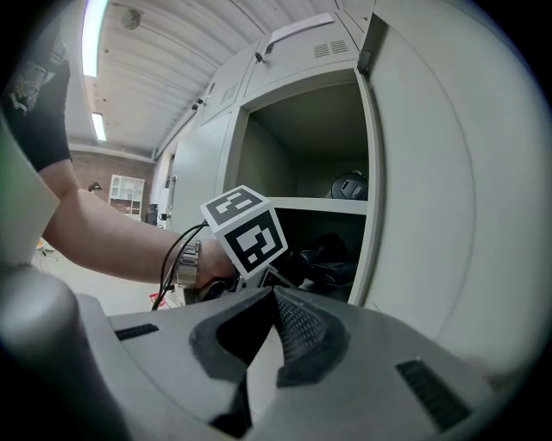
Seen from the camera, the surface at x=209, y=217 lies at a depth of 12.7 centimetres.
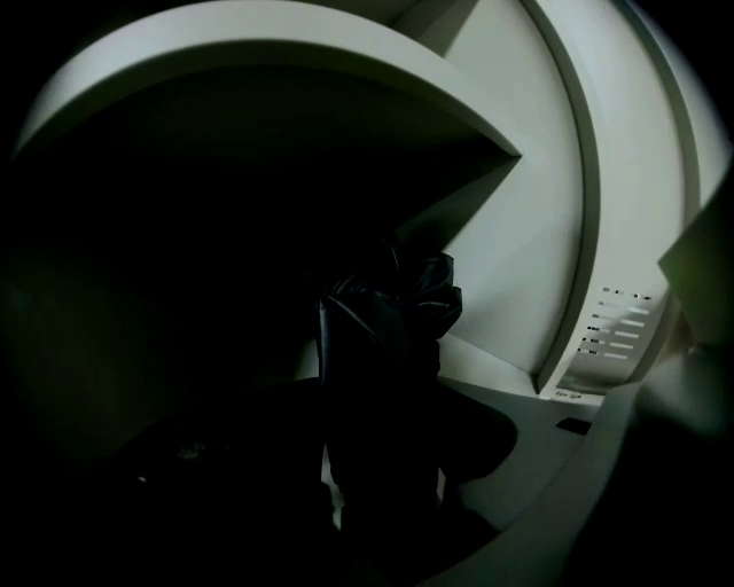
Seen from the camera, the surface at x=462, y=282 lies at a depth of 17.2 centimetres.
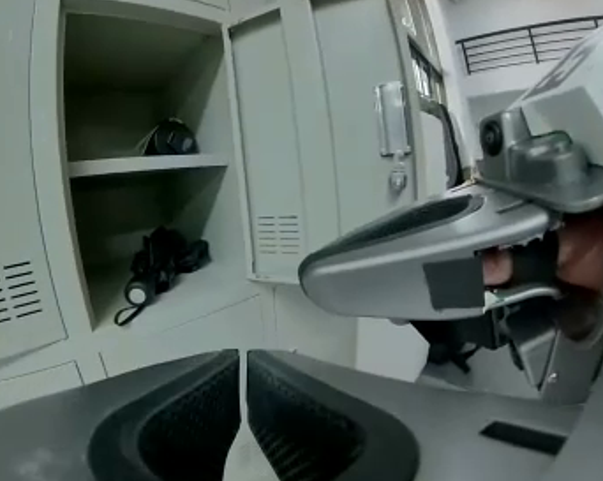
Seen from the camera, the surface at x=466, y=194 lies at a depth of 12.9 centimetres.
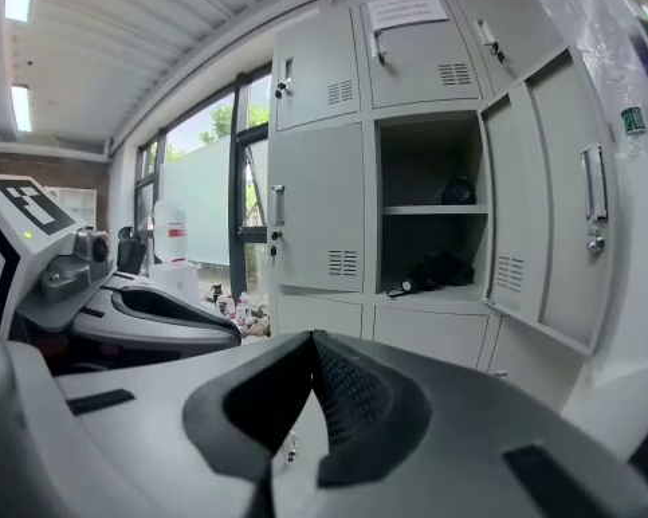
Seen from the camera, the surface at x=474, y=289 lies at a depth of 46.3 centimetres.
